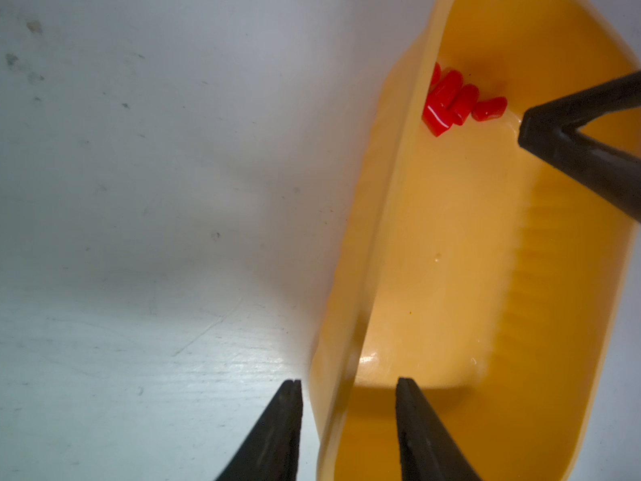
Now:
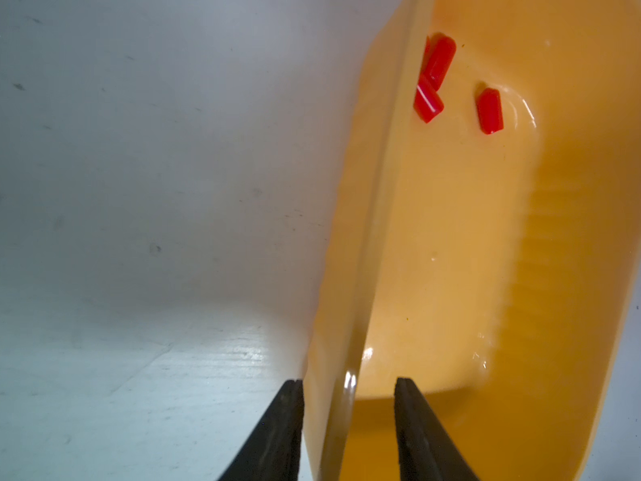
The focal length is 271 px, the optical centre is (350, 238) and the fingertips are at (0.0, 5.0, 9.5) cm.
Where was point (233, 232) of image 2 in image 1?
[275, 224]
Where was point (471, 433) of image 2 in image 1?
[470, 430]
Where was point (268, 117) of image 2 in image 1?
[305, 128]
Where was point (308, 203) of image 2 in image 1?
[335, 201]
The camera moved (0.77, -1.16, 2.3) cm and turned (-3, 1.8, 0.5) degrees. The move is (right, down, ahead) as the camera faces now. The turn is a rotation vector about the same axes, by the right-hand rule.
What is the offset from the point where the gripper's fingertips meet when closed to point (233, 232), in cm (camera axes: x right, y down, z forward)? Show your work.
Match in image 1: (275, 224)
Lens distortion: small
Corrected for the turn = (275, 224) rotated by (3, -1.8, -0.5) degrees = (265, 210)
Parallax in x = 265 - 233 = 32 px
Pixels from centre = 265 - 350 = -85 px
Depth = (focal length · move right - pixels from centre · move ahead) / parallax = (271 · 0.77 - (-85) · 2.3) / 32 = (208.67 - (-195.5)) / 32 = 404.17 / 32 = 12.6 cm
Right of the camera = (x - centre x) · depth / focal length = (233 - 350) · 12.6 / 271 = -5.4 cm
Down from the camera = (y - centre y) · depth / focal length = (232 - 238) · 12.6 / 271 = -0.3 cm
Offset = (right, down, depth) - fingertips = (-5.4, -0.3, 12.6) - (0.0, 5.0, 9.5) = (-5.4, -5.3, 3.1) cm
If I closed now, would that point be between the fingertips? no
